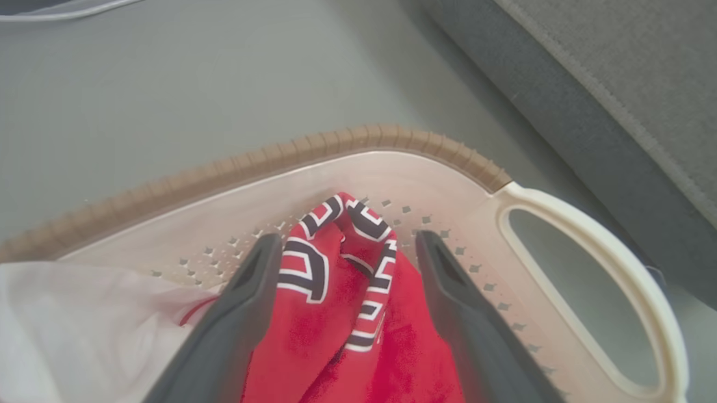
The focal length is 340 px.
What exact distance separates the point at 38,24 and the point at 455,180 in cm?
44.9

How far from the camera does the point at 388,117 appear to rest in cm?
37.6

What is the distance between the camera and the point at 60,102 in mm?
295

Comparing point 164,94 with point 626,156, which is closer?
point 626,156

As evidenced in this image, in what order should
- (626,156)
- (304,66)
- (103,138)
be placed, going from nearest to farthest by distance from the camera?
(626,156), (103,138), (304,66)

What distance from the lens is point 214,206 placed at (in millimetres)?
146

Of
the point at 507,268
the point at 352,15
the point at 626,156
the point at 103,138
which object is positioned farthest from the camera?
the point at 352,15

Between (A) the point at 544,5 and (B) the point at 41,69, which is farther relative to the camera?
(B) the point at 41,69

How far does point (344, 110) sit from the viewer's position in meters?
0.367

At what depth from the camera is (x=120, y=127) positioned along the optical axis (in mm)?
298

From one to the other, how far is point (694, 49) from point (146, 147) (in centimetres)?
41.1

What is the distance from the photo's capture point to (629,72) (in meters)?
0.227

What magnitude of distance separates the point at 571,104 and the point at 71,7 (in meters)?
0.502

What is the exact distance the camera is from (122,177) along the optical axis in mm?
279

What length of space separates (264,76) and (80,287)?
28.9cm

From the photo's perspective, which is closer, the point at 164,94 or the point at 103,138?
the point at 103,138

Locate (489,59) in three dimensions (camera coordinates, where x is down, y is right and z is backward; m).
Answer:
(-0.135, 0.125, -0.316)

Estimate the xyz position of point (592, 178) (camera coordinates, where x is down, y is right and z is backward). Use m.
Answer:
(-0.020, 0.201, -0.286)

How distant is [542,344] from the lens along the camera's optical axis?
0.162 m

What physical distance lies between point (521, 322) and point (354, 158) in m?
0.116

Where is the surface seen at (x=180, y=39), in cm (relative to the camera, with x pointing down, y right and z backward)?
(-17.9, -19.7, -35.9)

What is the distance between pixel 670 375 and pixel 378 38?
427mm

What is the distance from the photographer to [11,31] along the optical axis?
12.32 inches
